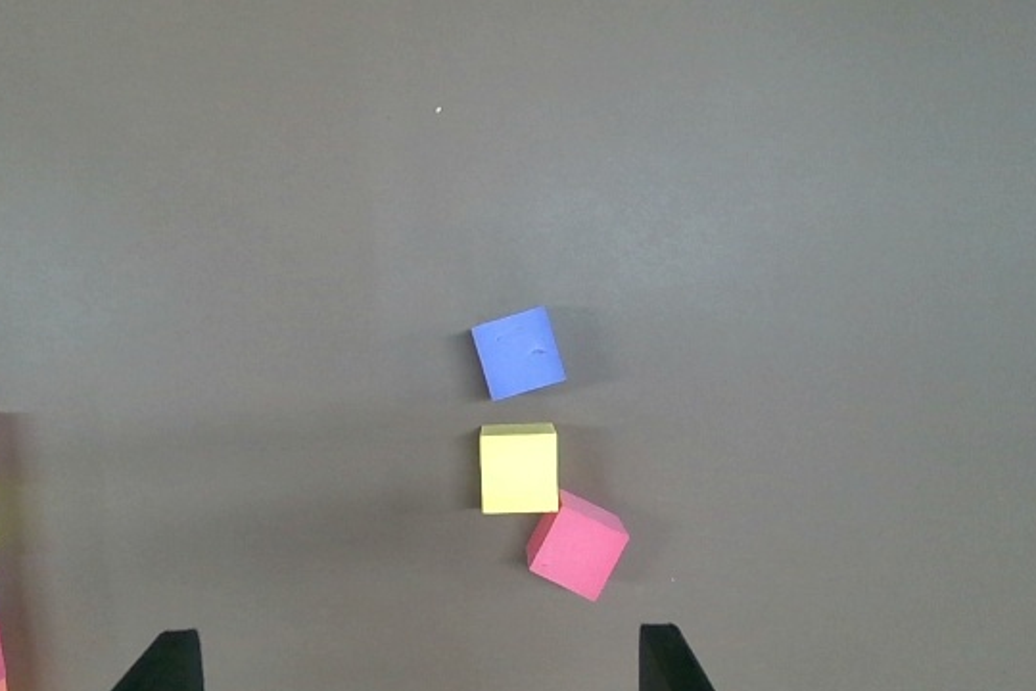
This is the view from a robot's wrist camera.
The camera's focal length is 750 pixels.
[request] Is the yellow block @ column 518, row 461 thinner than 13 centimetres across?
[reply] Yes
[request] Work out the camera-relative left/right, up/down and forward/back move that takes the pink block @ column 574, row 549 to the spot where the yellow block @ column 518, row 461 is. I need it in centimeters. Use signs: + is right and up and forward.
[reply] (-4, +7, -1)
